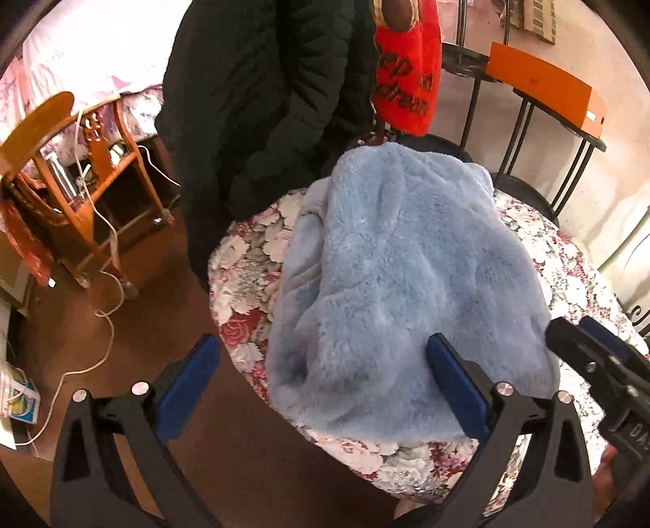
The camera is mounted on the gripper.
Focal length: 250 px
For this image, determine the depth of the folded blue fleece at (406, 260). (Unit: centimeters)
About 11.7 centimeters
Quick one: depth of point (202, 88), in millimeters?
About 223 millimeters
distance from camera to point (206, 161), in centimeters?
About 29.6 centimeters
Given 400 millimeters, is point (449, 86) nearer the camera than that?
No
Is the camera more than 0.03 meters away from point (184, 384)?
Yes
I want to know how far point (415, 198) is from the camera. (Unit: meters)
About 0.139 meters
